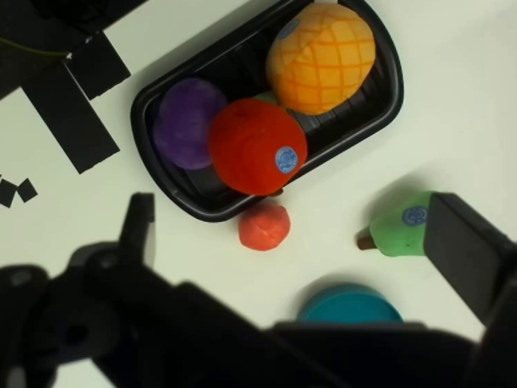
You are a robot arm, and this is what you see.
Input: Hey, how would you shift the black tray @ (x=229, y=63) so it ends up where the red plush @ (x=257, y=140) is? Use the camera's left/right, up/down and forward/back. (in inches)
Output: 0.6 right; 2.9 down; 3.3 back
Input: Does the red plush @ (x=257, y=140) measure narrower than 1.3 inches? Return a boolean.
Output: false
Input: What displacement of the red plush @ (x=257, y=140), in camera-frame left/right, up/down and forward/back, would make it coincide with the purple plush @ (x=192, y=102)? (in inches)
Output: 2.0 left; 1.3 up; 2.0 forward
